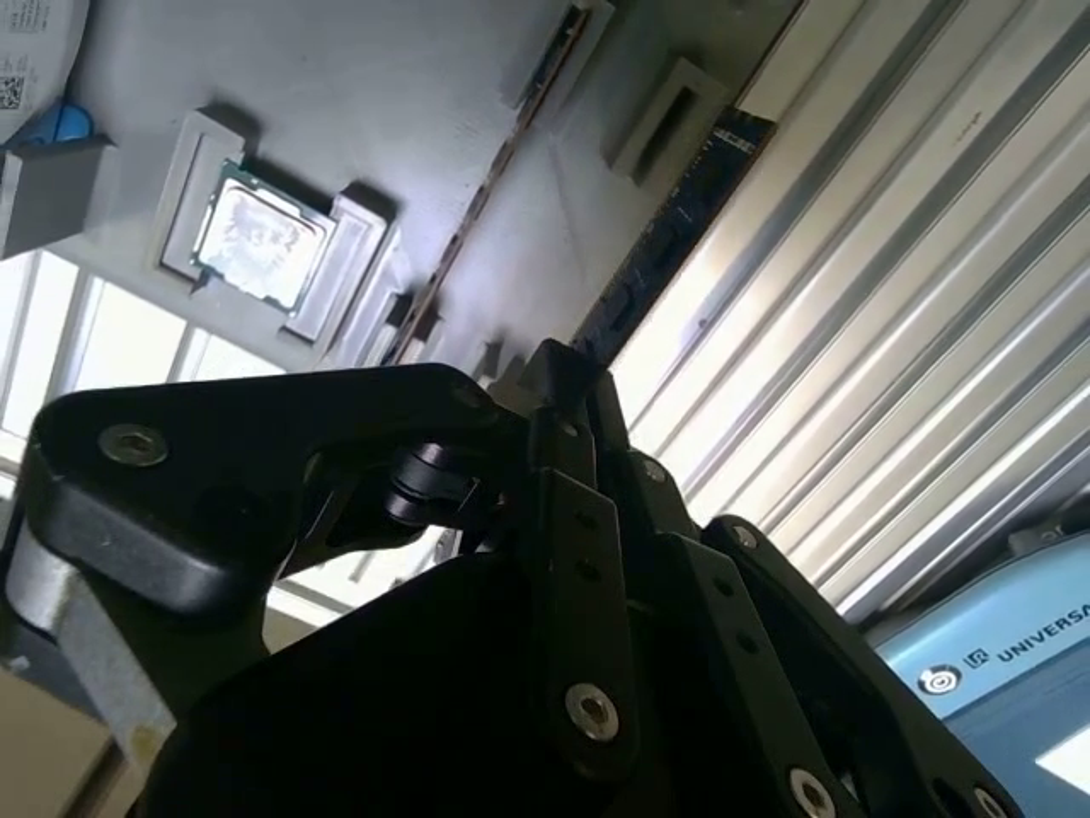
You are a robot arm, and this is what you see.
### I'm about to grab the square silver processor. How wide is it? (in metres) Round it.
0.04 meters.

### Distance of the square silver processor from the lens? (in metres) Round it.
0.21 meters.

